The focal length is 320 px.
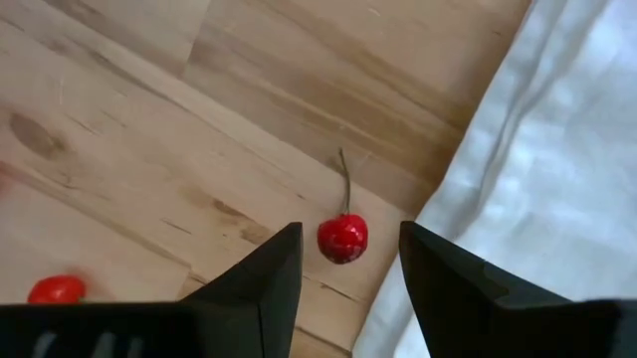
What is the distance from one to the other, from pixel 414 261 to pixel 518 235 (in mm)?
70

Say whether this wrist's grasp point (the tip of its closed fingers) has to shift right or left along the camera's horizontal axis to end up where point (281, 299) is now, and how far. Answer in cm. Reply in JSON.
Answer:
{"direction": "left", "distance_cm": 2.1}

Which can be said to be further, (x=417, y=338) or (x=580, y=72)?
(x=417, y=338)

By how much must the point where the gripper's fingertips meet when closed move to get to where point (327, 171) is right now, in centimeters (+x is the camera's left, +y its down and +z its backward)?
(0.9, -2.3, -4.3)

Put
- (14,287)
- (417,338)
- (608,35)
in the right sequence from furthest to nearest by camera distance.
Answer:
(14,287), (417,338), (608,35)

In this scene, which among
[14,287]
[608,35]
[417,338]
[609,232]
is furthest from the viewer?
[14,287]

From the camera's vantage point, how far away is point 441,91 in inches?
5.31

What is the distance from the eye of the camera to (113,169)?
16.6 cm

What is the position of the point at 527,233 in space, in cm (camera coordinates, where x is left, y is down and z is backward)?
(-8.4, 2.2, -13.3)

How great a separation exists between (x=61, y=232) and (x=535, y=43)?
250 millimetres

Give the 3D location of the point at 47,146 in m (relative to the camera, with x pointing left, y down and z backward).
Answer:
(0.145, -0.017, -0.167)

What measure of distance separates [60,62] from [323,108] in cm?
12.7

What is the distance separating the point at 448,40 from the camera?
0.422 ft

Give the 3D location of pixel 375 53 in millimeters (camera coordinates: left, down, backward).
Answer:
(-21, -53, -133)

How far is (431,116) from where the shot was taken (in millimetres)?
138

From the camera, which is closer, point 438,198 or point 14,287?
point 438,198

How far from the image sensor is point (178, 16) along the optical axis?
0.454ft

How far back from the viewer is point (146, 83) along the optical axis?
0.149m

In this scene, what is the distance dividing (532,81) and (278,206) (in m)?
0.119

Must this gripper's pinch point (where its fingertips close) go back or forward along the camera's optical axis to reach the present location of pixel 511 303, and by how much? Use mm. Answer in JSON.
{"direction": "back", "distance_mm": 53}

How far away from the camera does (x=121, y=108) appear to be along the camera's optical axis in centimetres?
15.5

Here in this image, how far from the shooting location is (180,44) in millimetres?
142

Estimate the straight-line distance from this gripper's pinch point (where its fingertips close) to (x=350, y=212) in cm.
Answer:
4.8

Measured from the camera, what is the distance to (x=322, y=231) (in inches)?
5.87

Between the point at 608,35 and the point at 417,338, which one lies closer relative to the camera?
the point at 608,35

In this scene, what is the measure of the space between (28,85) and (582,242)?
0.263 m

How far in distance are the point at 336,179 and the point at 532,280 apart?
0.097 metres
